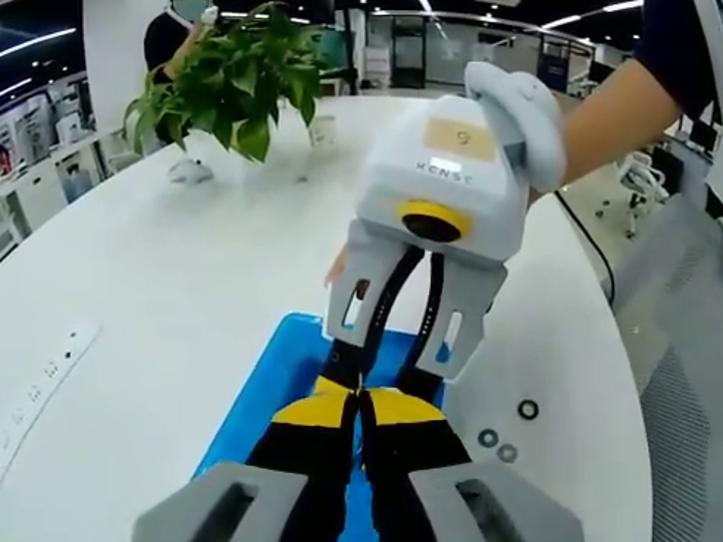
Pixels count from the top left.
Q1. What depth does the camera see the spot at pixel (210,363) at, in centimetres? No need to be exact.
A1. The depth is 25 centimetres.

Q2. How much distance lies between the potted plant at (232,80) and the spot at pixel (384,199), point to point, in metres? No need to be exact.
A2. Approximately 0.40 metres.

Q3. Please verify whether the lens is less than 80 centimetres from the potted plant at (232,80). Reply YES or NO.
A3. YES

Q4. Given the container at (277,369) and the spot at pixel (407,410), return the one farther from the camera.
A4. the container at (277,369)

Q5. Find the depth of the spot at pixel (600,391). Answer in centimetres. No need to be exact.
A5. It's 21 centimetres away.

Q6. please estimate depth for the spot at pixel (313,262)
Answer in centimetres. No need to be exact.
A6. Estimated at 37 centimetres.

